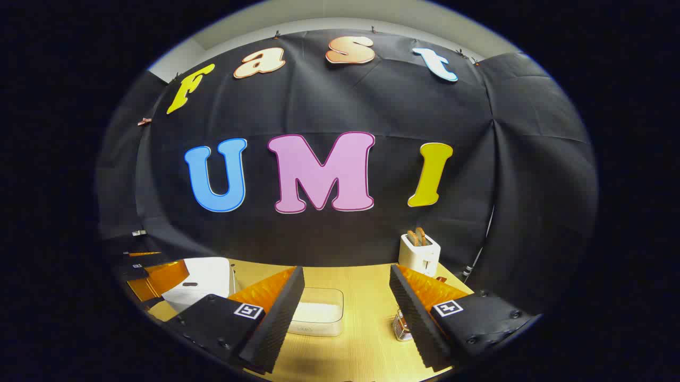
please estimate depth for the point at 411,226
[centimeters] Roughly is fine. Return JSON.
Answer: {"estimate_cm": 68}
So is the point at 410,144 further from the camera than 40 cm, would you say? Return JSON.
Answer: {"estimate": true}
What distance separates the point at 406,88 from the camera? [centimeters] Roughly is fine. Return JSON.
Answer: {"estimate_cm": 49}
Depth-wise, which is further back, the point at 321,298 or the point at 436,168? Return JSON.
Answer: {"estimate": "point at 436,168"}
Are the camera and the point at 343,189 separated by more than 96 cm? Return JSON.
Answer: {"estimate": false}
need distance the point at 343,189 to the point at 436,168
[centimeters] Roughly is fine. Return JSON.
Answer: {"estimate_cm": 38}
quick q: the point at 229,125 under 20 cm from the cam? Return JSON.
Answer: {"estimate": false}
